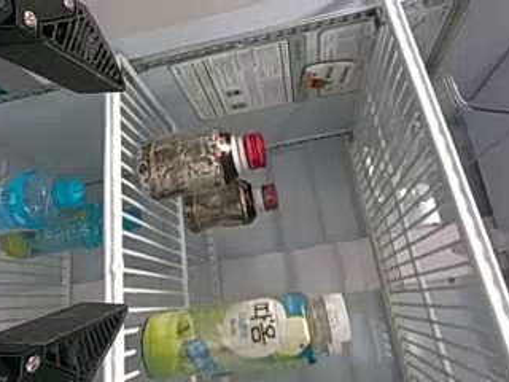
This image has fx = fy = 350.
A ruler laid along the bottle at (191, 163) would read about 128 mm.
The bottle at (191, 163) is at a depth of 339 mm.
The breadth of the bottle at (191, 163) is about 59 mm.
